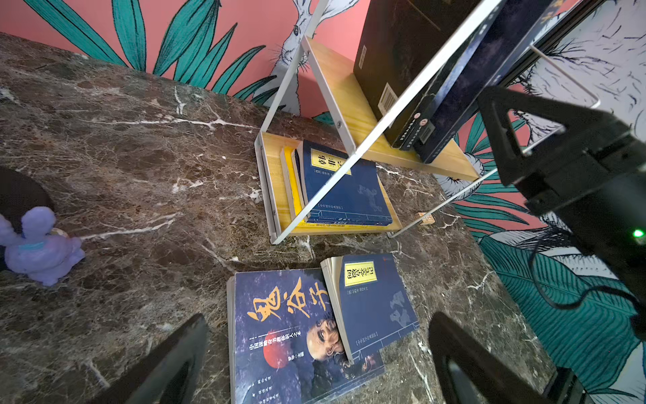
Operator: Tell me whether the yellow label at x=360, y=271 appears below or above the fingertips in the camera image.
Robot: In the camera image, the yellow label at x=360, y=271 is above the fingertips.
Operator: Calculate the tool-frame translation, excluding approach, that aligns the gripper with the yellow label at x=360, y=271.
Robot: It's 7.6cm right and 18.4cm down.
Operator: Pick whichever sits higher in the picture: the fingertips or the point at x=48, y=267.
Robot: In the picture, the point at x=48, y=267 appears higher than the fingertips.
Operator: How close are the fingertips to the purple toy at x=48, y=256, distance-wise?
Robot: About 24.2cm from the purple toy at x=48, y=256.
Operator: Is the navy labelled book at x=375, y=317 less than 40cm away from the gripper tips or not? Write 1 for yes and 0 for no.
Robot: 1
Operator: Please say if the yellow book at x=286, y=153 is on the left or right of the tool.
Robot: My answer: left.
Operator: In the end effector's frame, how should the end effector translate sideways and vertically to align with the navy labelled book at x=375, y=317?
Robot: It's 9.6cm right and 23.1cm down.
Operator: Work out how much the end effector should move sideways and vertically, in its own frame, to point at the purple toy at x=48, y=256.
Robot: Move 22.2cm left and 4.0cm down.
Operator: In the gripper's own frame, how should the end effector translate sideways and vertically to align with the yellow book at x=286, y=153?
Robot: The gripper should go 4.9cm left and 3.1cm down.
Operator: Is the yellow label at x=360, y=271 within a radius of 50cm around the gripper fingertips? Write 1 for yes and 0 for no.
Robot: 1
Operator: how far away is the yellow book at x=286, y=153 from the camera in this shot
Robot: Maybe 40.3cm.
